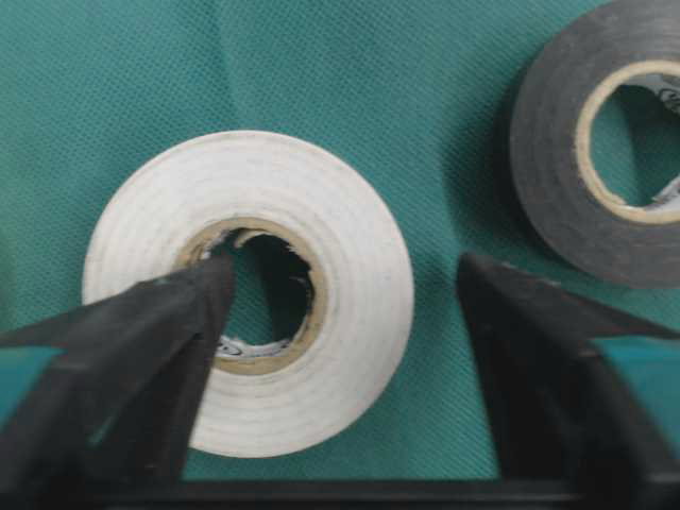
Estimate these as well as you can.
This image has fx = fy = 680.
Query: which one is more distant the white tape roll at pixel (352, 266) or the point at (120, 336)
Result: white tape roll at pixel (352, 266)
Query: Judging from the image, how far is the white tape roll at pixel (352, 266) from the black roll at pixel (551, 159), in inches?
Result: 2.1
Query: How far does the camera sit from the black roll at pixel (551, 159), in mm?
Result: 157
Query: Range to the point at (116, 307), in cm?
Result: 11.9
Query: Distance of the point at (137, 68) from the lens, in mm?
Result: 172
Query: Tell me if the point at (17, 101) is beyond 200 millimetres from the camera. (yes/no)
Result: No.
